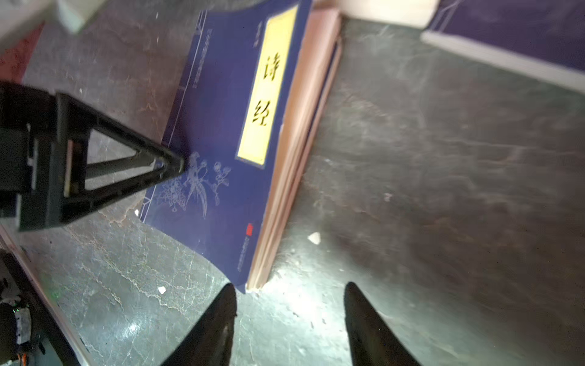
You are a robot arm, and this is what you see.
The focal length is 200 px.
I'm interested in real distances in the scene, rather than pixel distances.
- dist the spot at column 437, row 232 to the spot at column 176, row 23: 31.7 cm
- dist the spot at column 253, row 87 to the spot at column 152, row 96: 15.6 cm
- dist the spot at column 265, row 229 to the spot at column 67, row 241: 28.7 cm
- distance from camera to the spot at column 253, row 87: 15.1 cm
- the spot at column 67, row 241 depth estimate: 25.5 cm
